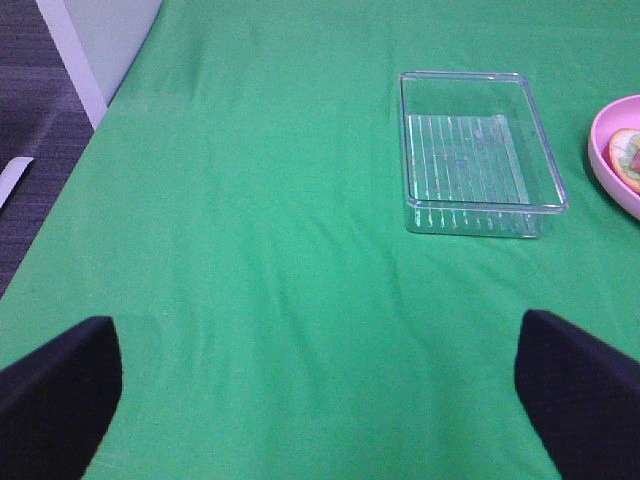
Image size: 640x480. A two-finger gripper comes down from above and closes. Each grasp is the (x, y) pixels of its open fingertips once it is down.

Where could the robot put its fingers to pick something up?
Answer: [[500, 154], [553, 139]]

